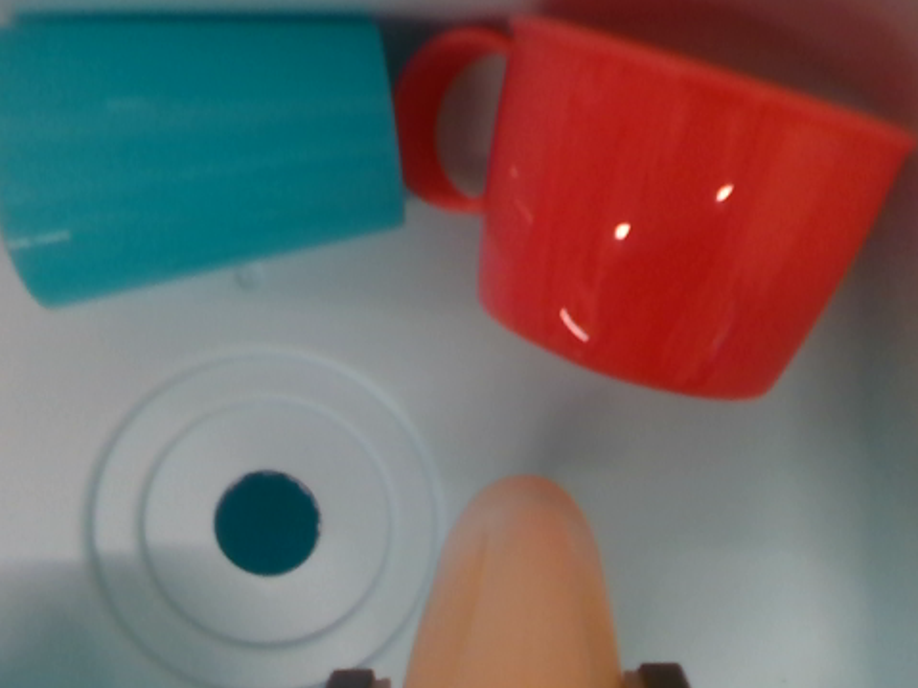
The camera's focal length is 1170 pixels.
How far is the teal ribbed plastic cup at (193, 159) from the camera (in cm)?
16.2
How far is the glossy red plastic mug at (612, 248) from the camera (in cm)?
15.7
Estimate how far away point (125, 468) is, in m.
0.197
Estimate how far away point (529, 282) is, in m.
0.159
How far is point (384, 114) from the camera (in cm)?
16.5
